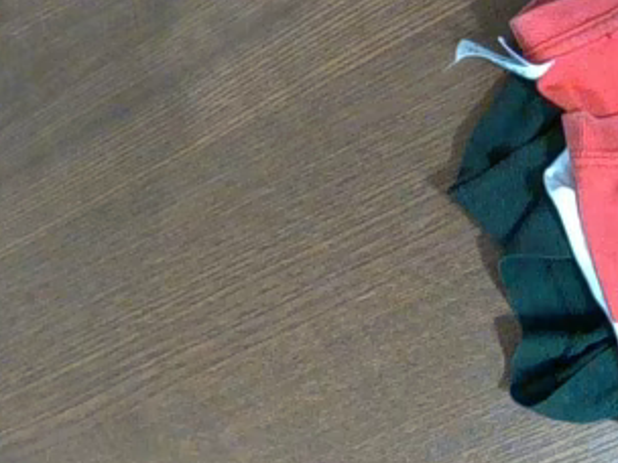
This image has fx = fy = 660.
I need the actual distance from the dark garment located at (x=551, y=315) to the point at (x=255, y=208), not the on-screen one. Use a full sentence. The dark garment located at (x=551, y=315) and the point at (x=255, y=208) sit about 15.1 centimeters from each other.
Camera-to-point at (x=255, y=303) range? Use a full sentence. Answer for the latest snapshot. The point at (x=255, y=303) lies at roughly 32.8 centimeters from the camera.
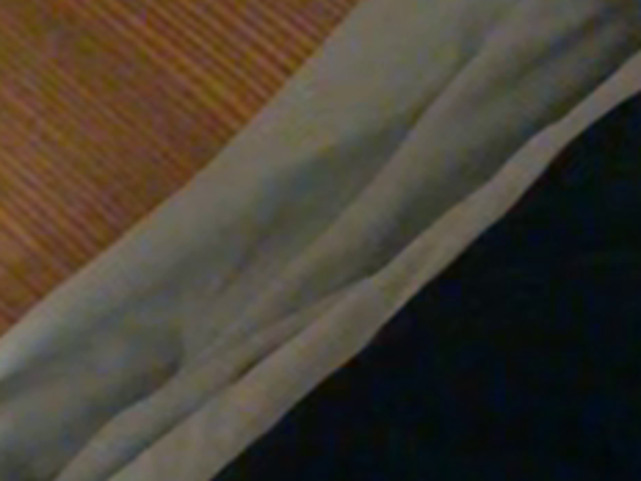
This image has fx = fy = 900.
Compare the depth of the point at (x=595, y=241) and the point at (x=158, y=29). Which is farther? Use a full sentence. For the point at (x=595, y=241) versus the point at (x=158, y=29), the deeper object is the point at (x=158, y=29).
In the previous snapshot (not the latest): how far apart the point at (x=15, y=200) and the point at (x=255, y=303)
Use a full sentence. Measured in 3D, the distance from the point at (x=15, y=200) to the point at (x=255, y=303) is 14.8 centimeters.
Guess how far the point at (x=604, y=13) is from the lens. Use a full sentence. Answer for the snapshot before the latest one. The distance from the camera to the point at (x=604, y=13) is 28.7 centimeters.
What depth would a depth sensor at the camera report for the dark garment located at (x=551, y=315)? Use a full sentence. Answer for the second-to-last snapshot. The z-distance from the camera to the dark garment located at (x=551, y=315) is 29.2 centimeters.
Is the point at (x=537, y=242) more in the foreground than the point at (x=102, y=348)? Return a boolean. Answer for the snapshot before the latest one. True
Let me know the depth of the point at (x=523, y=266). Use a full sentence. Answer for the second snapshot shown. The point at (x=523, y=266) has a depth from the camera of 18.5 centimeters.
